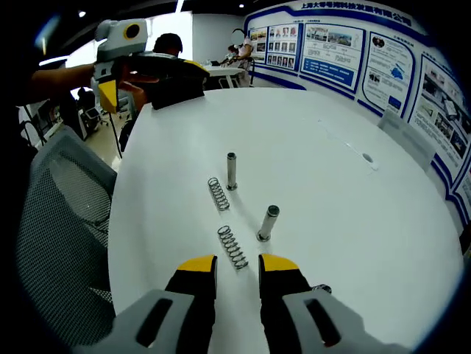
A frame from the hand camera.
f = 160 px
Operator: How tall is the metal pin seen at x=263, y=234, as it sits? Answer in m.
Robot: Approximately 0.058 meters.
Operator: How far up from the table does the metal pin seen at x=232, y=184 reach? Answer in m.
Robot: Approximately 0.058 meters.
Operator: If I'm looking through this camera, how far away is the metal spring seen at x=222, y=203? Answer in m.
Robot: Approximately 0.208 meters.
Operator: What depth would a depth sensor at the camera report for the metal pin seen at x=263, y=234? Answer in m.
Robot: Approximately 0.167 meters.
